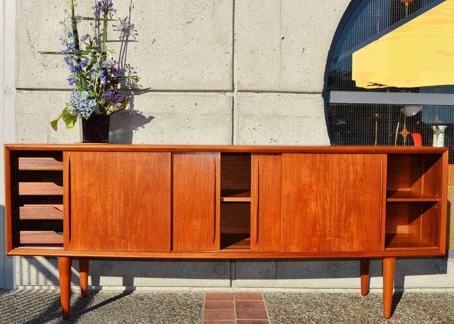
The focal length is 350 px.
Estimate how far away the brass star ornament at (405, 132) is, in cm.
304.9
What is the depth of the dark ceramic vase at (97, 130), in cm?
259.2
